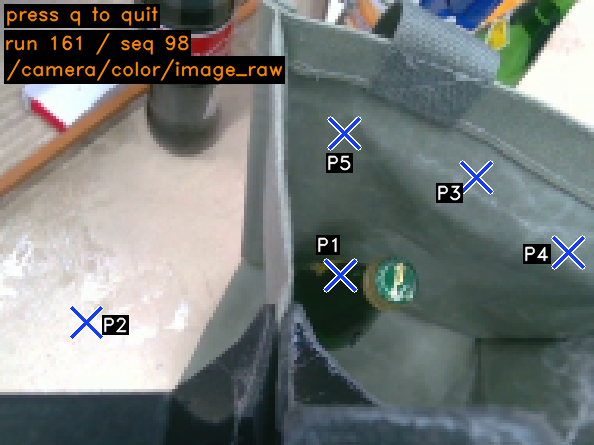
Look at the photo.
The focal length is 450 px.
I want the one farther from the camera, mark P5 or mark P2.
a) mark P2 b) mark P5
a
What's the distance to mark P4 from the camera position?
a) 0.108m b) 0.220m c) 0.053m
b
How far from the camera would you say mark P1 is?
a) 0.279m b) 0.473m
a
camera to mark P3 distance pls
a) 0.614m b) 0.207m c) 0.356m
b
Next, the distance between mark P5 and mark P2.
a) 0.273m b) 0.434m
a
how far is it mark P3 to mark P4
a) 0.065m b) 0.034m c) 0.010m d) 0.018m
a
